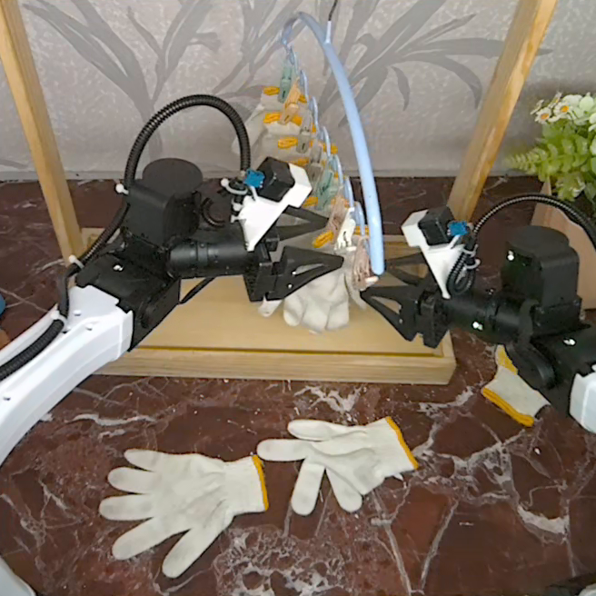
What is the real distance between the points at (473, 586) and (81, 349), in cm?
58.1
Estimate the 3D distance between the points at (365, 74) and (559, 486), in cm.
67.7
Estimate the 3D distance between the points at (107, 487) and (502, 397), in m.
0.559
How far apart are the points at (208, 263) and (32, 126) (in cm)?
26.1
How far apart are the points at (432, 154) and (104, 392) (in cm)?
73.2
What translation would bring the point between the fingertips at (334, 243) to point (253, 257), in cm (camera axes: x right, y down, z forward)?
-8.9, 1.3, -5.6
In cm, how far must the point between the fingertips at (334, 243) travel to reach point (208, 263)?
14.5
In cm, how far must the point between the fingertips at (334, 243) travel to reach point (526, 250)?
19.1
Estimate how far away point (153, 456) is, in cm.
89.3
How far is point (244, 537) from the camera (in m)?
0.836
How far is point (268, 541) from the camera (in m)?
0.832
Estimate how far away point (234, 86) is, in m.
1.133
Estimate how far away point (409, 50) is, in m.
1.079
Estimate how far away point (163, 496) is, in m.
0.858
